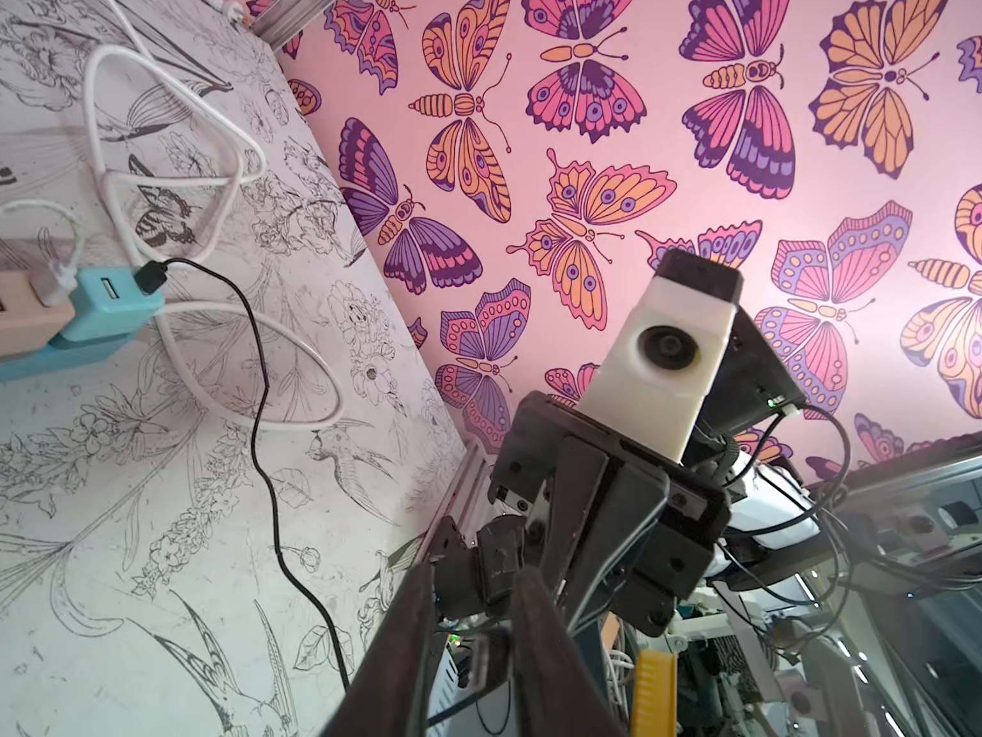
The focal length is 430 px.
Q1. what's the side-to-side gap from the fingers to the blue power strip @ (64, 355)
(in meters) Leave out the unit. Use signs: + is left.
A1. 0.237

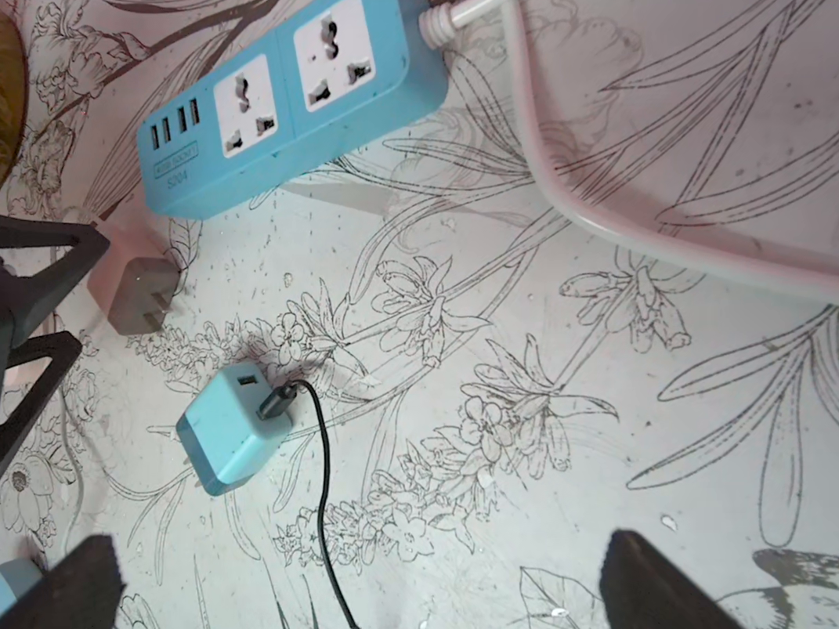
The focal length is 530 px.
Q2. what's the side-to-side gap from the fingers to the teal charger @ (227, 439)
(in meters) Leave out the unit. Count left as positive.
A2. 0.061

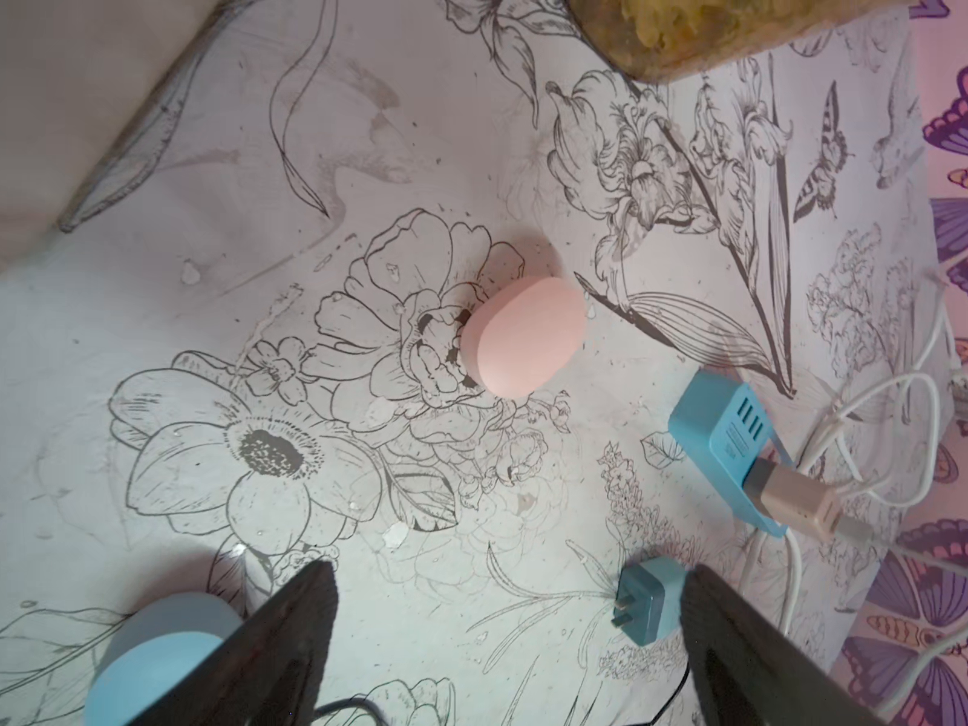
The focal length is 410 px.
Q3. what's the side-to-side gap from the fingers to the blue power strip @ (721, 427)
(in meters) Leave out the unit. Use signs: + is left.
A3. -0.132

